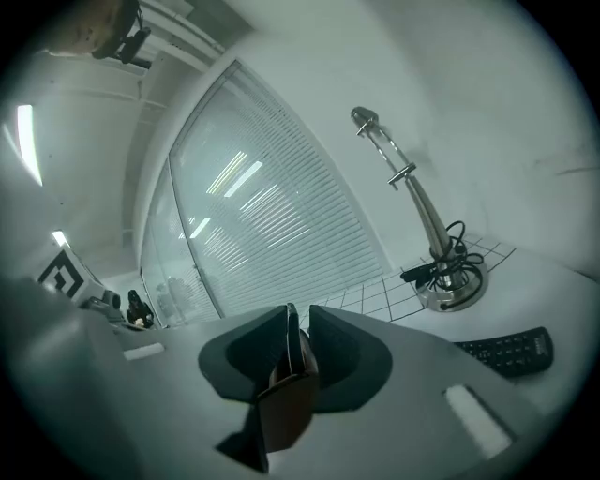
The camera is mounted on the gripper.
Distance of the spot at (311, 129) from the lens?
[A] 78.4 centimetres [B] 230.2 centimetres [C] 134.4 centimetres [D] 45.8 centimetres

D

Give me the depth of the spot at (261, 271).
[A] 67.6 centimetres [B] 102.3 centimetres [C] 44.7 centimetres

A

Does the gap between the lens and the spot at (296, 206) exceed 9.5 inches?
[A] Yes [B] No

A

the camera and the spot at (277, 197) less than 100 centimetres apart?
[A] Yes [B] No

A

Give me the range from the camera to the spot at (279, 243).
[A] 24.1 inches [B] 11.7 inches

A

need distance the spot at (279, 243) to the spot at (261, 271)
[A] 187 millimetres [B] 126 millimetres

A

